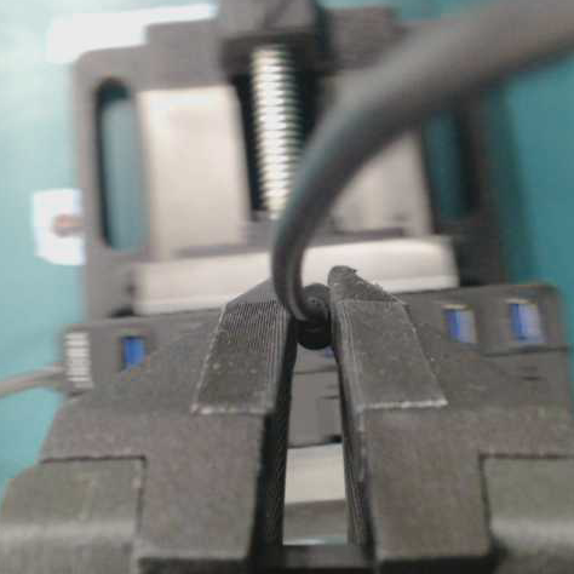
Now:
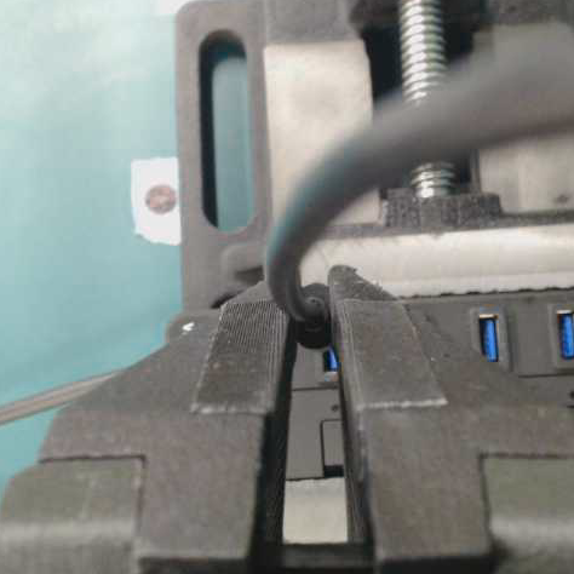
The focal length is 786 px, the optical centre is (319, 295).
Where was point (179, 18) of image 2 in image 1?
[76, 66]
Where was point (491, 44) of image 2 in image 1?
[334, 87]
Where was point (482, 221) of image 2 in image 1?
[329, 238]
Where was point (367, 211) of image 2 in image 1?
[230, 232]
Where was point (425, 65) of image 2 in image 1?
[281, 109]
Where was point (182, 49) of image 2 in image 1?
[78, 92]
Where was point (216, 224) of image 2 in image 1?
[111, 246]
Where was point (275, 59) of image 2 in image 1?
[156, 102]
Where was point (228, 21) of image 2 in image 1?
[116, 68]
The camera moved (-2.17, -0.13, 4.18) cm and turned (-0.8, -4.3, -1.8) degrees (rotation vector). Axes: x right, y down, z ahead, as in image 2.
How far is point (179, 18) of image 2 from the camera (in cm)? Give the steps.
Same point in image 1: (76, 66)
Lens distortion: small
Without the rotation = (76, 66) rotated by (0.8, 4.3, 1.8) degrees = (146, 52)
Parallax in y = 52 − 18 = 34 px
Pixels from centre = 52 − 295 = -243 px
Depth = (focal length × move down − pixels from centre × move ahead) / parallax = (786 × (-0.13) − (-243) × 4.18) / 34 = (-102.18 − (-1015.74)) / 34 = 913.56 / 34 = 26.9 cm
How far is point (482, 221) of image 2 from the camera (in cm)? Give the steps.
Same point in image 1: (329, 238)
Lens distortion: small
Without the rotation = (329, 238) rotated by (0.8, 4.3, 1.8) degrees = (390, 228)
Parallax in x = 390 − 482 = -92 px
Pixels from centre = 390 − 319 = 71 px
Depth = (focal length × move right − pixels from centre × move ahead) / parallax = (786 × (-2.17) − 71 × 4.18) / (-92) = (-1705.62 − 296.78) / (-92) = -2002.4 / (-92) = 21.8 cm
